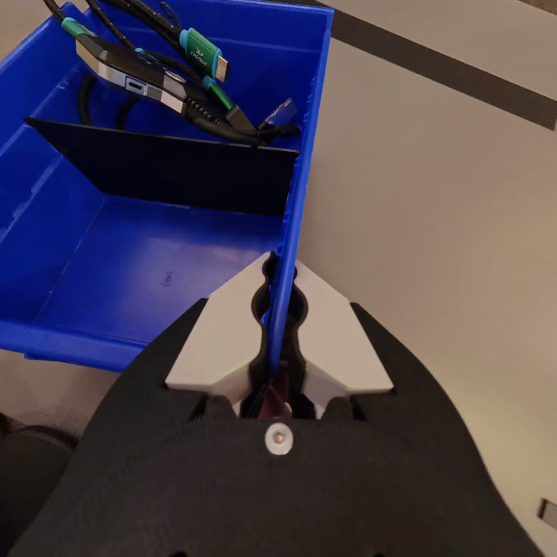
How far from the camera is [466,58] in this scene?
321 millimetres

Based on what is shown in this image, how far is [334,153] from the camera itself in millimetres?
290

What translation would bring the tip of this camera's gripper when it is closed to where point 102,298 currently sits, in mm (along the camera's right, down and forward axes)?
(-150, 32, 46)

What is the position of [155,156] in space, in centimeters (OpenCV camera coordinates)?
(-9.2, -9.1, 17.5)

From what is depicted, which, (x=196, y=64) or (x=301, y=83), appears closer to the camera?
(x=196, y=64)

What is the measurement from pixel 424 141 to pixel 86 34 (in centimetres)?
34.1

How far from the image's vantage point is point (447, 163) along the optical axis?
0.293m

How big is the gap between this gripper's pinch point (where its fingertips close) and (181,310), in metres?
0.102

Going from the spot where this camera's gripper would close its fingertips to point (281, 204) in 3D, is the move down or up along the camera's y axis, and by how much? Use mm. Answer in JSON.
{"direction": "up", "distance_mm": 52}

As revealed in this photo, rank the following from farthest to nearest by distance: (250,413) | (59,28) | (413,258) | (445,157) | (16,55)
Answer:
(445,157)
(413,258)
(59,28)
(16,55)
(250,413)

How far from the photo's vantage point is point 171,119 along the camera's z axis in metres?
0.271

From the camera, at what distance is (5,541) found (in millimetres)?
188

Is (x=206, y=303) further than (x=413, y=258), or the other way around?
(x=413, y=258)

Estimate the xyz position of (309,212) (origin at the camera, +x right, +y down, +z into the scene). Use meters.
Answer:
(0.036, -0.078, 0.276)

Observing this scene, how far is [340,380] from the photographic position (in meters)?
0.065

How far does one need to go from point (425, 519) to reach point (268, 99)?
313mm

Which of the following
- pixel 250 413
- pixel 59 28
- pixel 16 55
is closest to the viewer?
pixel 250 413

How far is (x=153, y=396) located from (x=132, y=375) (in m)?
0.010

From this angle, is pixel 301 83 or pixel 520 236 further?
pixel 520 236

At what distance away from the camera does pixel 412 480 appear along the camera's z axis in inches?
1.73

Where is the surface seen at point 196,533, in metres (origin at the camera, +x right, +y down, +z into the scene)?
(-0.013, 0.042, 0.038)

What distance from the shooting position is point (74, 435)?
0.227m

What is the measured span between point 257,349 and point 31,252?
0.714 ft

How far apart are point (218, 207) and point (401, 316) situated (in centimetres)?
22.6

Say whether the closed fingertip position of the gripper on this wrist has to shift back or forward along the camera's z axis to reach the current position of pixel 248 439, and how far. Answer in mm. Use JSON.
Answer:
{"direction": "back", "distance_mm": 103}

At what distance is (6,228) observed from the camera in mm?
165

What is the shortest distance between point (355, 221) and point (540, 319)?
0.233 meters
